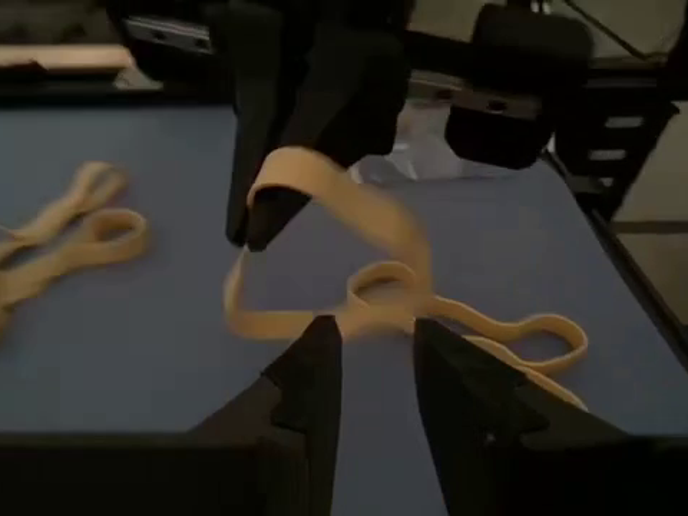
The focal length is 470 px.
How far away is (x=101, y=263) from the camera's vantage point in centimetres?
34.2

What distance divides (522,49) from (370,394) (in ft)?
0.645

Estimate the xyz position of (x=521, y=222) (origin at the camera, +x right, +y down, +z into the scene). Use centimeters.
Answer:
(14.7, -2.9, 38.8)

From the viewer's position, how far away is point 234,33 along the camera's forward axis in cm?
17.1

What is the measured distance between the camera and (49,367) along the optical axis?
0.281 meters

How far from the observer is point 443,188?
0.422 m

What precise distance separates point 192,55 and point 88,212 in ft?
0.811

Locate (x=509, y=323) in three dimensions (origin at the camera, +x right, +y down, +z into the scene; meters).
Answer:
(0.106, 0.042, 0.298)

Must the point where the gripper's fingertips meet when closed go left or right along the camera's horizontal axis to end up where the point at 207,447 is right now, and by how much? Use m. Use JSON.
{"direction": "left", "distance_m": 0.019}

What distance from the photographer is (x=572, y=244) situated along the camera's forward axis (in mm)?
371

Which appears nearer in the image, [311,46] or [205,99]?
[311,46]

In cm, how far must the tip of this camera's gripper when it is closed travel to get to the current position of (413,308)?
20.8

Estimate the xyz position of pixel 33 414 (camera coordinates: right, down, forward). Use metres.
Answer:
(-0.177, 0.089, 0.259)

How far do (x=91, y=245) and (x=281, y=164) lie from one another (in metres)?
0.246

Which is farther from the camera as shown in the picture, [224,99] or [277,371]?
[224,99]

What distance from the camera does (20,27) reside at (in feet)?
9.125

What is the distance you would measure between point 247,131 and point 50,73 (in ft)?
1.659

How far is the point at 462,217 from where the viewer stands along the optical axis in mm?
393

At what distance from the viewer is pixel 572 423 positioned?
6.1 cm

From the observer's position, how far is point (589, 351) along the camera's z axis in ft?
0.982

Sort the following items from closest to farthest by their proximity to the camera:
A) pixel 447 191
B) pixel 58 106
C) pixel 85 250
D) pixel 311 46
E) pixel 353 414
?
pixel 311 46, pixel 353 414, pixel 85 250, pixel 447 191, pixel 58 106

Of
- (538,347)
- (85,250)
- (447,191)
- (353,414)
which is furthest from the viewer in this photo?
(447,191)

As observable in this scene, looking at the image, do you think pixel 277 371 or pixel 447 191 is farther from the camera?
pixel 447 191

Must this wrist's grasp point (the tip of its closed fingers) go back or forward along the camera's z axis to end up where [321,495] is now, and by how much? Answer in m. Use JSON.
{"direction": "back", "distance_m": 0.034}

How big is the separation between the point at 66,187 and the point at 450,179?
347 millimetres

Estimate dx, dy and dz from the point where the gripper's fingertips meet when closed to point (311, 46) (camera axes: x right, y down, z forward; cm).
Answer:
(-2.1, -9.8, 6.2)

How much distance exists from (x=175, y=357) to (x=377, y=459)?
13.8cm
